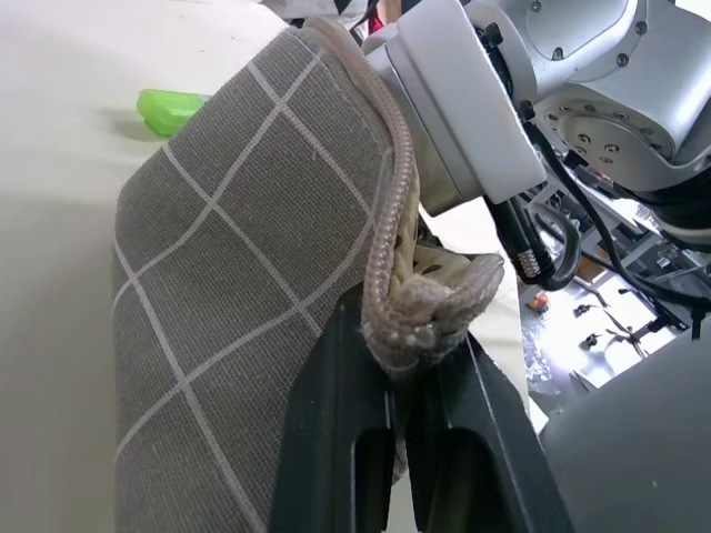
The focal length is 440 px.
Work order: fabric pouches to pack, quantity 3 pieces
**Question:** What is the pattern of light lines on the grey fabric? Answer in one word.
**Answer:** Plaid

**Question:** At what distance from the camera does point (600,99) appear? Roughly is fine.
**Answer:** Roughly 182 mm.

**Question:** The grey plaid pouch @ (223,334) — depth? Roughly is fine.
**Answer:** I'd estimate 105 mm.

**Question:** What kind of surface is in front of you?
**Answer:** It is a plain, off-white, flat surface.

**Question:** For point (139,390) and point (657,188), which is farther from the camera?
**Answer:** Point (657,188) is deeper.

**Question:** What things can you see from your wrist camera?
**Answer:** I can see a fabric item held in my black gripper, a bright green object, part of a white and silver robot arm, and some black cables.

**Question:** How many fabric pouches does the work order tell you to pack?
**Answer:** 3 pieces

